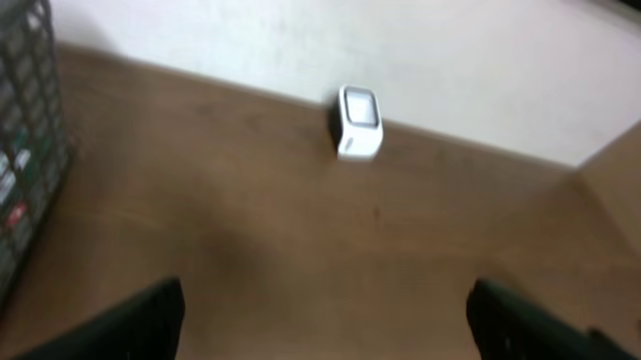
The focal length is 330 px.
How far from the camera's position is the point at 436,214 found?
64.6 centimetres

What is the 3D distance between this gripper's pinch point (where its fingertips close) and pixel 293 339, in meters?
0.354

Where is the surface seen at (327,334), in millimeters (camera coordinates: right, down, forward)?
(5, 202, 424)

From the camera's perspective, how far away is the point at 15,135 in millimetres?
282

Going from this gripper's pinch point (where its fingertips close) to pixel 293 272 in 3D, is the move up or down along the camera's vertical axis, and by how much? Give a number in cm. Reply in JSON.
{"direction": "down", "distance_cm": 9.7}

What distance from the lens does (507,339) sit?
3.04 inches

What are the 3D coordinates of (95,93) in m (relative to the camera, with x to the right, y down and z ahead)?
(-0.386, -0.148, 0.545)

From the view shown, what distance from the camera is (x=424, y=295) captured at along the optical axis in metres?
0.515

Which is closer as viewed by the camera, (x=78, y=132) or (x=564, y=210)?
(x=78, y=132)

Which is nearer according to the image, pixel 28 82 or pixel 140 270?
pixel 28 82

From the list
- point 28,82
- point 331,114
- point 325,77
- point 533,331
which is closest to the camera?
point 533,331

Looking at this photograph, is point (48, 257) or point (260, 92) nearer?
point (48, 257)

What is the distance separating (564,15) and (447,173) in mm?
375

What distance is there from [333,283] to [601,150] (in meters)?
0.967

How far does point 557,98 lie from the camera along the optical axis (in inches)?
31.18

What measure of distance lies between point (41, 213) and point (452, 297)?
1.923ft

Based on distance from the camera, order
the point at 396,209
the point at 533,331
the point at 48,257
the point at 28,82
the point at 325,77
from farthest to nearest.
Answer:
the point at 325,77 > the point at 396,209 > the point at 48,257 > the point at 28,82 > the point at 533,331

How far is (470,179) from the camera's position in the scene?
2.518 feet

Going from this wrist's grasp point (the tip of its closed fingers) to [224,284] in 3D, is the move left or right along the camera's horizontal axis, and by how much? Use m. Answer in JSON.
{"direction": "left", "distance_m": 0.127}

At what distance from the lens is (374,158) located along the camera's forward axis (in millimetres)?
691

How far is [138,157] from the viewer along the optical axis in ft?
1.626

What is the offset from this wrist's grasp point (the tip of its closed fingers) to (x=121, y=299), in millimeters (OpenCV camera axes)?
(-230, 103, 274)

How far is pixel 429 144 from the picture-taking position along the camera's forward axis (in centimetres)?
80.2

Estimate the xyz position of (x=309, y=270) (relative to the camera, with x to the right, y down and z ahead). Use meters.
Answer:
(-0.020, 0.131, 0.474)

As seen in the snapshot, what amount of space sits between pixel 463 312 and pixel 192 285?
0.413 meters

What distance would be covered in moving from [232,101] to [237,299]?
39.6 cm

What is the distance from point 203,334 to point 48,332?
0.151 m
